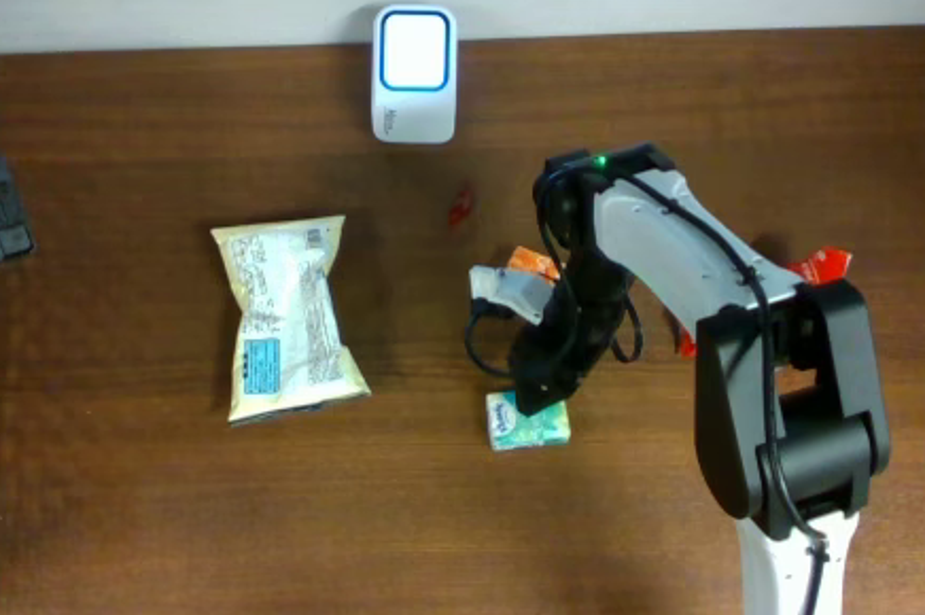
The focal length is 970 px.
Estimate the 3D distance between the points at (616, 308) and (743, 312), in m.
0.262
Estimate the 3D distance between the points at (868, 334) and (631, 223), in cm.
17.9
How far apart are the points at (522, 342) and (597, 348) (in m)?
0.069
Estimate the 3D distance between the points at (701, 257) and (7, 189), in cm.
43.9
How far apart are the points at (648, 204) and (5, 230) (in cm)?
42.4
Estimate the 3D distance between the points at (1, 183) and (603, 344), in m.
0.498
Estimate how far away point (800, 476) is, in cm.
54.8
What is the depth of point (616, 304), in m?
0.804
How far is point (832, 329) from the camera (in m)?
0.538
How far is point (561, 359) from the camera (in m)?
0.819
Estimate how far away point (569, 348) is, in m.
0.831
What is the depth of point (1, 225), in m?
0.617
